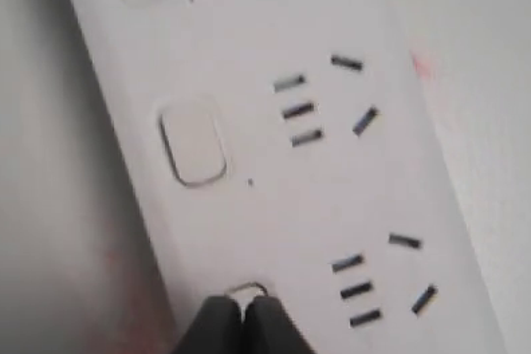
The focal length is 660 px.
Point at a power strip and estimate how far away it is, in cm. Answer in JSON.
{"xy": [244, 40], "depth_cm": 15.0}
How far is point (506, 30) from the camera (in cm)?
18.7
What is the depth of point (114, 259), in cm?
17.1
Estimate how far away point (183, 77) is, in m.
0.15
